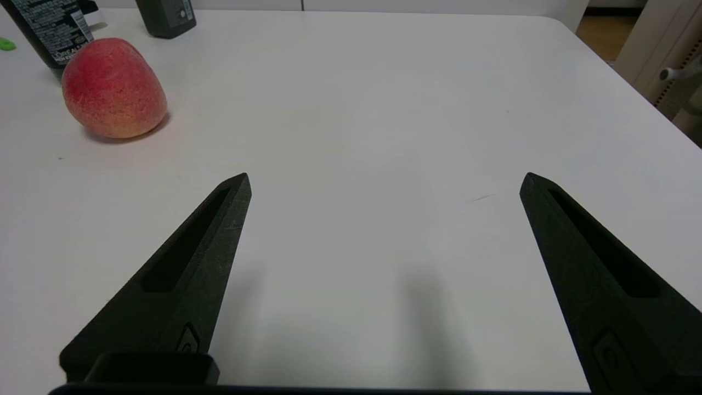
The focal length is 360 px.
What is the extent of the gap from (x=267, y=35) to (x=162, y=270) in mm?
511

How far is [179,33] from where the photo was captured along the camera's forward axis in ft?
1.707

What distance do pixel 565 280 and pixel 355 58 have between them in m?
0.413

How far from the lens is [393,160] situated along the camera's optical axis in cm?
30.5

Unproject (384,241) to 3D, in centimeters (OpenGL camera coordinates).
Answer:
(2.1, -2.7, -24.2)

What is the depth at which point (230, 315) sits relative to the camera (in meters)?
0.205

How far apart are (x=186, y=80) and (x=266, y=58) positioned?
0.105 meters

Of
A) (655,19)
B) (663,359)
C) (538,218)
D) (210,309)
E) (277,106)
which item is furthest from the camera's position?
(655,19)

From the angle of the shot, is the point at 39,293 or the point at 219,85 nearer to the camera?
the point at 39,293

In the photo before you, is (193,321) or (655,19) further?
(655,19)

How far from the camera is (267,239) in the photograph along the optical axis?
0.243 metres

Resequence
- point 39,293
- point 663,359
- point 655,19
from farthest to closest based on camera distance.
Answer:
point 655,19, point 39,293, point 663,359

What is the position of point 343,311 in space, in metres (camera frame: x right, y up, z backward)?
(-0.006, -0.063, -0.205)

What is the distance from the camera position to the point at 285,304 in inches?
8.21

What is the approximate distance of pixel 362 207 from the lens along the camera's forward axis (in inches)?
10.40

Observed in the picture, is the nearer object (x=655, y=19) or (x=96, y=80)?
(x=96, y=80)

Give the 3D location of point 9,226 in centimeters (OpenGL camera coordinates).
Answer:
(-24.7, -1.7, -25.4)

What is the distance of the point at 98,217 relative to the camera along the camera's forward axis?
0.849ft

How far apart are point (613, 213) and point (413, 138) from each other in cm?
16.6

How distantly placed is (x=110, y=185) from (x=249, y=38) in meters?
0.325

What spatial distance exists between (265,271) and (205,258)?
5.16 inches

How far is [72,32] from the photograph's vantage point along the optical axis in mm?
391

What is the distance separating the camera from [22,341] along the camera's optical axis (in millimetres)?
194
